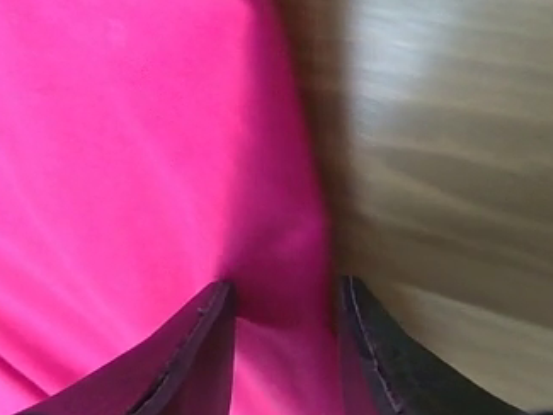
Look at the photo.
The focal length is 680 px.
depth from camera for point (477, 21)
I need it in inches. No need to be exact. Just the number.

4

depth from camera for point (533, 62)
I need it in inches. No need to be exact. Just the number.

4

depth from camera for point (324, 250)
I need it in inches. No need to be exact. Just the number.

6

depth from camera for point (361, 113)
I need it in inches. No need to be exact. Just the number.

5

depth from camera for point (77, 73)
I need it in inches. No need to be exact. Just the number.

7

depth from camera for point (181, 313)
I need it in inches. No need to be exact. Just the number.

5

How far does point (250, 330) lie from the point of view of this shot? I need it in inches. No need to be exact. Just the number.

7

